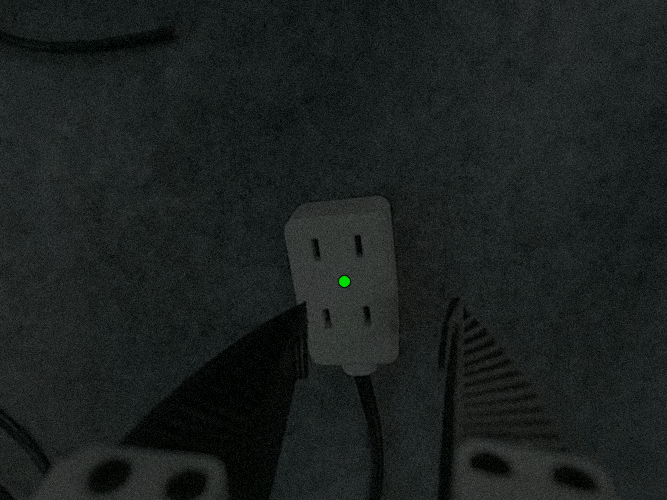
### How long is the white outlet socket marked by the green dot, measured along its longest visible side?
Roughly 5.4 cm.

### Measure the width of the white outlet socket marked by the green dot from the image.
Roughly 2.9 cm.

